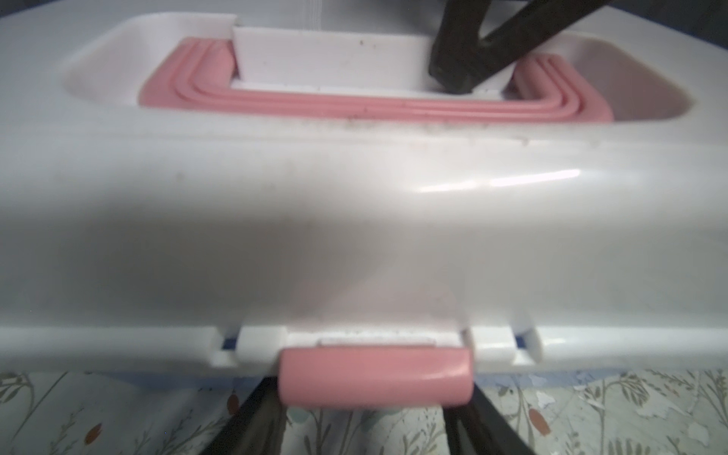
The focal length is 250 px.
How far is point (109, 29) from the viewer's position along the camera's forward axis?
2.72 inches

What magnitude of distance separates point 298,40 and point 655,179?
0.293 feet

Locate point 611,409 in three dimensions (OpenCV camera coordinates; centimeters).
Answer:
(12.8, 8.8, 13.2)

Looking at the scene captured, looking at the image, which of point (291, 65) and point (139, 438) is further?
point (139, 438)

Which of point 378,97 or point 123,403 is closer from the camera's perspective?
point 378,97

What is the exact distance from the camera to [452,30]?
0.072 meters

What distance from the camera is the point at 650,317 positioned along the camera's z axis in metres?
0.061

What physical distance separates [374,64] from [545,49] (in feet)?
0.182

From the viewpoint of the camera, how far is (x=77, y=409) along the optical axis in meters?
0.124

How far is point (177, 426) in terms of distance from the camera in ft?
0.398

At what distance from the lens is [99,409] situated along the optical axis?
12.5 cm

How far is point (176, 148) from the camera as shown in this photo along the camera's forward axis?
0.045 m

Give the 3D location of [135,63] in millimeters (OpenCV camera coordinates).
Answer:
(-65, -43, 72)

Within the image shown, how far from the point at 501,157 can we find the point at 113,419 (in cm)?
19.1

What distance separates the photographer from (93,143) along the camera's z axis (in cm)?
4.6

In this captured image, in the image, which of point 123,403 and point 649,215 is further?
point 123,403

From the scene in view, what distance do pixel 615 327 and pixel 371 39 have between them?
3.85 inches

